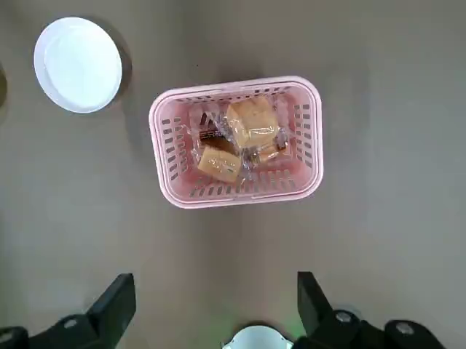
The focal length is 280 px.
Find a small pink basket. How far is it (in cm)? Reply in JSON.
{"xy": [185, 185], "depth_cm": 55.3}
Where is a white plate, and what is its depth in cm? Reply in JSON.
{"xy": [76, 56], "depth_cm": 58.3}
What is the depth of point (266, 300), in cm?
69.5
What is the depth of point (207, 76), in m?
0.58
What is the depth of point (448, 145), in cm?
58.4
